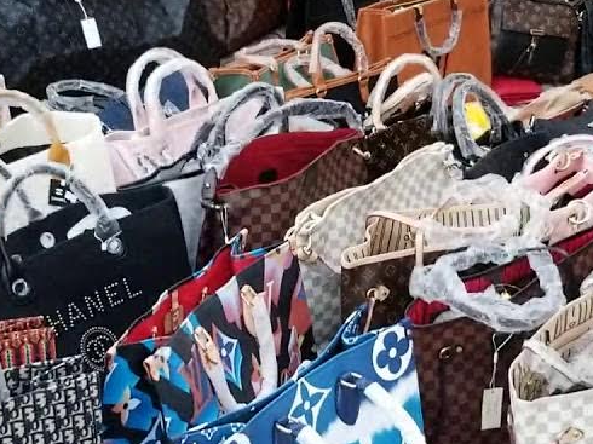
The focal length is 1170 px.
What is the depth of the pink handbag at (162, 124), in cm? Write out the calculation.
Edge pixels: (183, 55), (119, 185)
True size ≈ 36.9 cm
Apparent size = √((183 - 119)² + (185 - 55)²) = 145 px
Distance from the camera = focal length × true size / apparent size = 1170 × 36.9 / 145 = 297.7 cm
